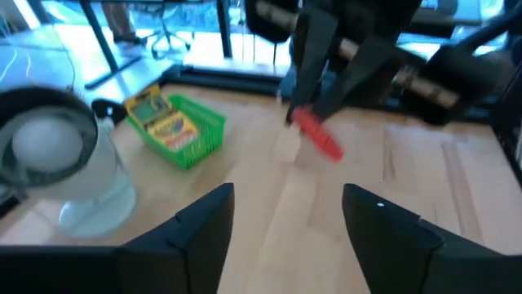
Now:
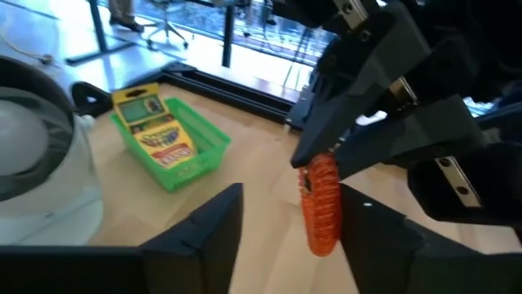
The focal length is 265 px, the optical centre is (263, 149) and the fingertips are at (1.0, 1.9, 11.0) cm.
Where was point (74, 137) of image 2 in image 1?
[98, 137]
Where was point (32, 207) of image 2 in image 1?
[76, 195]
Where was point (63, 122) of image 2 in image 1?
[90, 128]
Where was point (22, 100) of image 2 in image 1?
[57, 115]
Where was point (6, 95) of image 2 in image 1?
[45, 114]
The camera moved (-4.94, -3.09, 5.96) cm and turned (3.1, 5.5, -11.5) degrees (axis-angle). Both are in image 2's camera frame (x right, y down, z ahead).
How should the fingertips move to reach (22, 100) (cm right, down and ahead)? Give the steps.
Match in image 1: (57, 115)
Lens distortion: small
With the camera's turn undone = (57, 115) rotated by (-3.1, -5.5, 11.5) degrees = (26, 81)
Disparity in y = 81 - 100 = -19 px
Pixels from centre = 81 - 149 = -68 px
Depth = (focal length * move down - pixels from centre * move ahead) / disparity = (265 * (-3.09) - (-68) * 5.96) / (-19) = (-818.85 - (-405.28)) / (-19) = -413.57 / (-19) = 21.8 cm
Right of the camera ≈ -20.1 cm
Down from the camera ≈ -4.1 cm
From the fingertips = (right, down, depth) - fingertips = (-20.1, -4.1, 21.8) - (1.0, 1.9, 11.0) = (-21.1, -6.0, 10.8) cm
If I closed now, would that point be between the fingertips? no
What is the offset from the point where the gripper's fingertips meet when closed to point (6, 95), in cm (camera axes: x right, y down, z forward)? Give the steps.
Match in image 1: (45, 114)
Lens distortion: small, but the parallax is too slight for a reliable depth
Estimated depth ≈ 20.7 cm
Right of the camera ≈ -20.3 cm
Down from the camera ≈ -4.2 cm
From the fingertips = (right, down, depth) - fingertips = (-20.3, -4.2, 20.7) - (1.0, 1.9, 11.0) = (-21.3, -6.1, 9.7) cm
If I closed now, would that point be between the fingertips? no
